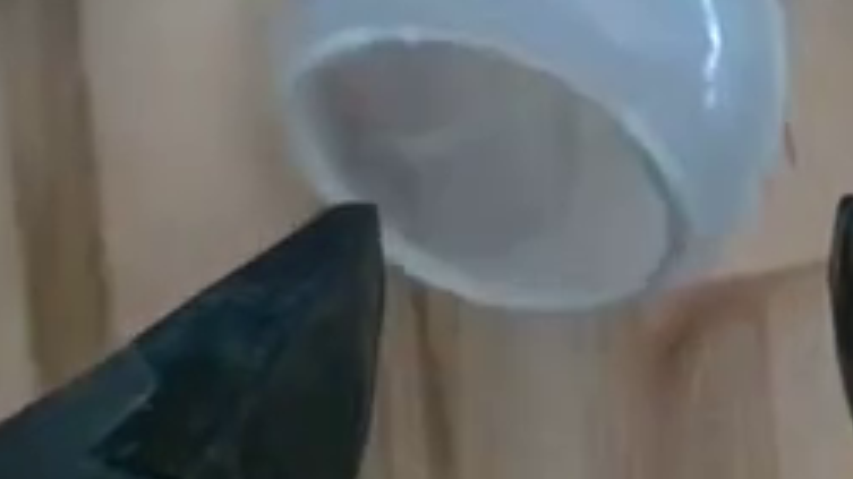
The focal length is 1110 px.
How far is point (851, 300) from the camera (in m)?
0.103
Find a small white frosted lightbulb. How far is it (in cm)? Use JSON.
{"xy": [531, 96], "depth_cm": 11.2}
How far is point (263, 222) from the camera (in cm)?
13.0
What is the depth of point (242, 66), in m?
0.131
